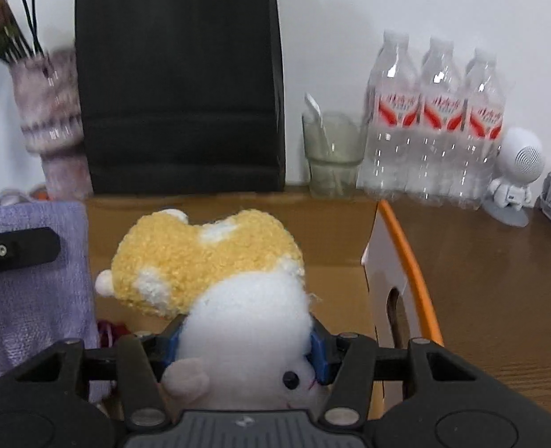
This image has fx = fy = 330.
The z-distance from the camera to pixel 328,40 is 0.38 meters.
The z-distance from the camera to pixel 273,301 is 0.11 meters.
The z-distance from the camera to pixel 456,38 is 0.35 meters.
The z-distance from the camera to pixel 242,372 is 0.09 meters.
